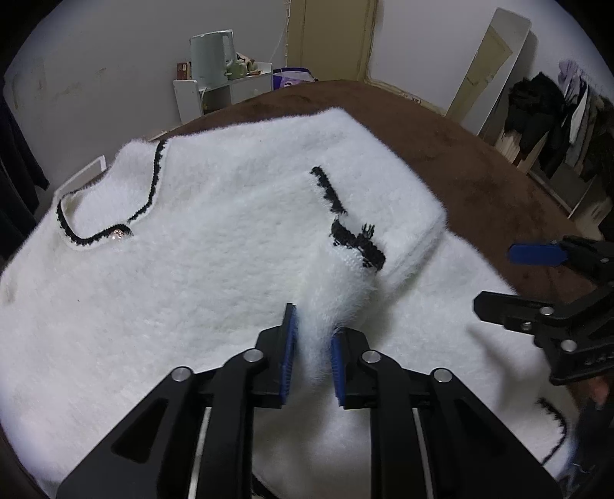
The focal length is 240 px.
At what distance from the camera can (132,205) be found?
0.499 ft

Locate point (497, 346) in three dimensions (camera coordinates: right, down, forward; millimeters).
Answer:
(135, 66, 117)

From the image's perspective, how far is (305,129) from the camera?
21.6 centimetres

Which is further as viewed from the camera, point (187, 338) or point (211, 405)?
point (187, 338)

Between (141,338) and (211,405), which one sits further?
(141,338)

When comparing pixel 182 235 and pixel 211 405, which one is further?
pixel 182 235

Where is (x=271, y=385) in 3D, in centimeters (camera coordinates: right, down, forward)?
(-1.2, 4.2, 6.5)

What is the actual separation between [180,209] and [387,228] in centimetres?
15.6

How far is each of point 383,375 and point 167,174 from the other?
0.20 m

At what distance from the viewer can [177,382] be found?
0.190 feet

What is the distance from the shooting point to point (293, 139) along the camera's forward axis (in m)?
0.21

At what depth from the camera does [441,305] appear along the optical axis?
136 millimetres

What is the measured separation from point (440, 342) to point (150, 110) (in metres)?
1.29

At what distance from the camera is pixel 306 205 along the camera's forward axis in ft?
0.53

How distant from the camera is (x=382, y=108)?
0.34 metres

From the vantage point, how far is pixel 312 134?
0.21 metres

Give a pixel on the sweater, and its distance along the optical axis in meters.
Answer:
(192,268), 0.134 meters

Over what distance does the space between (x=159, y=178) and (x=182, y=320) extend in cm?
12.3
